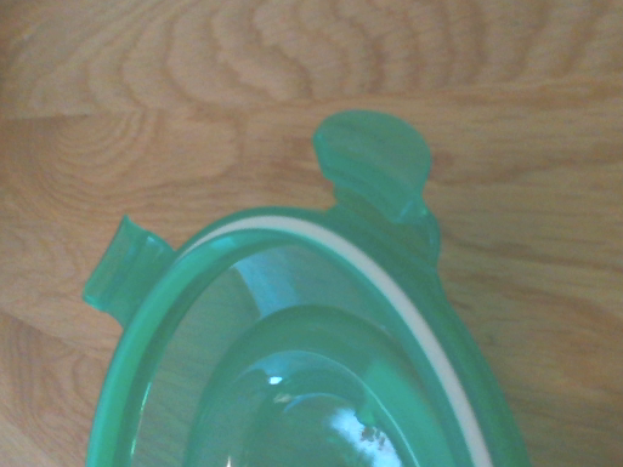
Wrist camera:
Input: Say the depth of the spot at (x=220, y=166).
Output: Approx. 239 mm.
Input: How far from the camera would you say the spot at (x=170, y=147) is?
Output: Approx. 264 mm.
Input: Which is closer to where the photo was taken from, the spot at (x=190, y=149) or the spot at (x=533, y=307)?
Output: The spot at (x=533, y=307).
Input: Distance of the spot at (x=621, y=47) from the lens?
Output: Approx. 138 mm.
Input: How far do you reckon the spot at (x=190, y=149) is from the spot at (x=533, y=307)?
Output: Approx. 143 mm.
Input: Pick the farther one: the spot at (x=266, y=182) or the spot at (x=75, y=52).
Output: The spot at (x=75, y=52).
